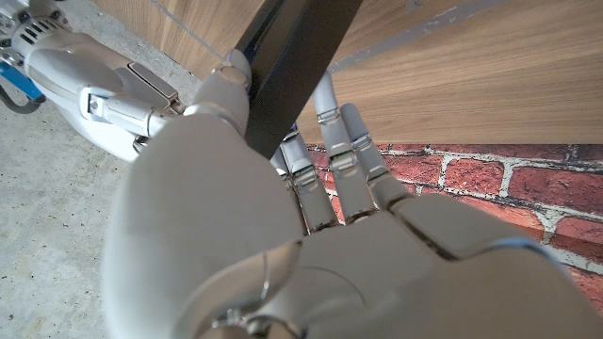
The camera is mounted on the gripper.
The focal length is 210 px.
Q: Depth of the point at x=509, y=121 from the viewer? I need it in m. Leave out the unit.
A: 0.323
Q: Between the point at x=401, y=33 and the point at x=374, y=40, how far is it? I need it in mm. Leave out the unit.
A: 37
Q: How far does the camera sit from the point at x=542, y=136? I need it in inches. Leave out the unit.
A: 12.6
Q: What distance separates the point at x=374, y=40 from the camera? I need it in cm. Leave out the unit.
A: 29.6
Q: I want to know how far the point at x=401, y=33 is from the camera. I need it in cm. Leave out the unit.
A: 27.1
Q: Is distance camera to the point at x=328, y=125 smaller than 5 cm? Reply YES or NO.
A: NO
